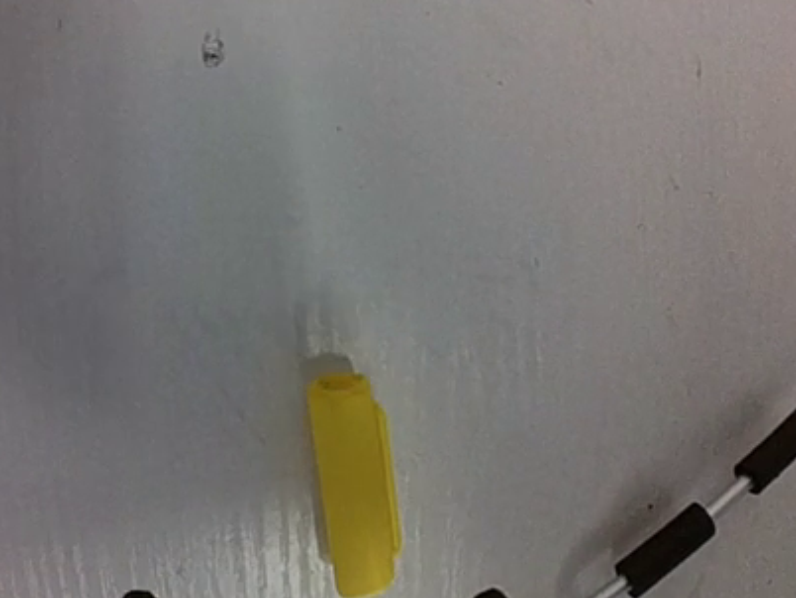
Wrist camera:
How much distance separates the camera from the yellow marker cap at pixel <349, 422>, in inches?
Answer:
4.4
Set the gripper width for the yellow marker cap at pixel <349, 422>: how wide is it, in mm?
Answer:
13
